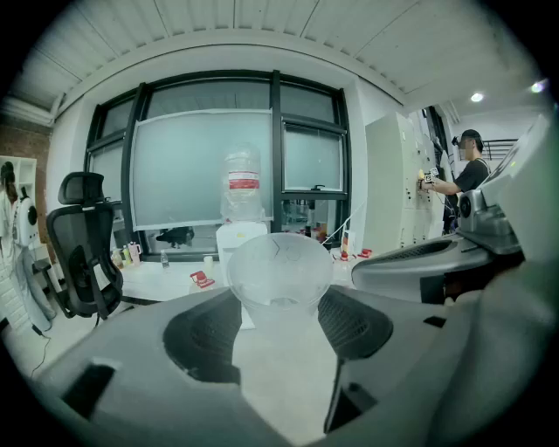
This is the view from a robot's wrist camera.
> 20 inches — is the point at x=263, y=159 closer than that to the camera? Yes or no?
No
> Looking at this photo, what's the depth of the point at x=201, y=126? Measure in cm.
Approximately 103.6 centimetres
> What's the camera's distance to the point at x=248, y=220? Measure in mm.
Approximately 802 millimetres
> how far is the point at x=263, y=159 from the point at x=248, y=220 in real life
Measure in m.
Approximately 0.774 metres
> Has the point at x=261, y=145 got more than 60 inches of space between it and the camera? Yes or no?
No
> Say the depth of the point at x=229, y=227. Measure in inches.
Approximately 29.4 inches
